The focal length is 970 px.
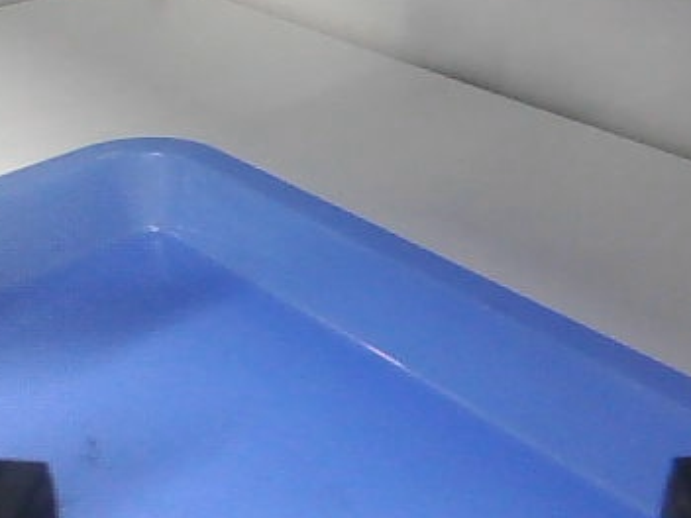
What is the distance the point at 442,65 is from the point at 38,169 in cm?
24.8

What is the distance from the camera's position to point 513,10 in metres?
0.47

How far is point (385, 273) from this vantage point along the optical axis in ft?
0.99

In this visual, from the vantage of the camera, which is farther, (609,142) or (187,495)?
(609,142)

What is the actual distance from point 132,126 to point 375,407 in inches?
9.09

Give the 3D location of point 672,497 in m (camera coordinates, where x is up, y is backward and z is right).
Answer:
(-0.025, -0.101, 0.034)

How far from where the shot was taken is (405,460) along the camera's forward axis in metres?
0.27

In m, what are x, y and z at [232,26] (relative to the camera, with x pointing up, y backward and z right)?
(0.136, -0.571, -0.066)

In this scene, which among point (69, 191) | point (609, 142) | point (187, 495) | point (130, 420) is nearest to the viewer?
point (187, 495)

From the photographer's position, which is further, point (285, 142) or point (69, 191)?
point (285, 142)

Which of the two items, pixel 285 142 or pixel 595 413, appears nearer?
pixel 595 413

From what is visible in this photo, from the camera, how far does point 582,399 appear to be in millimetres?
261

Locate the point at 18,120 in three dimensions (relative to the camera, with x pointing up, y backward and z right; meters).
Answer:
(0.065, -0.460, -0.153)

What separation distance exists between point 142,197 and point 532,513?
18.6 centimetres

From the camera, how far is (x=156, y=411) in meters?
0.28

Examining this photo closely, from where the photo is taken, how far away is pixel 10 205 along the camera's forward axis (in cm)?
32.8

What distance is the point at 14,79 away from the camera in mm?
501

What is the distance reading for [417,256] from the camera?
0.30m

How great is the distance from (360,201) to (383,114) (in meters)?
0.09

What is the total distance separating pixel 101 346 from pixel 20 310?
35 mm

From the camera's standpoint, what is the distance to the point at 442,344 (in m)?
0.29

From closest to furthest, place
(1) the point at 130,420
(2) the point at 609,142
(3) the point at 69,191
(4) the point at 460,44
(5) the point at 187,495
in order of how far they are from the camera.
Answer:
1. (5) the point at 187,495
2. (1) the point at 130,420
3. (3) the point at 69,191
4. (2) the point at 609,142
5. (4) the point at 460,44

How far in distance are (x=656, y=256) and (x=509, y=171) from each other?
3.20 inches
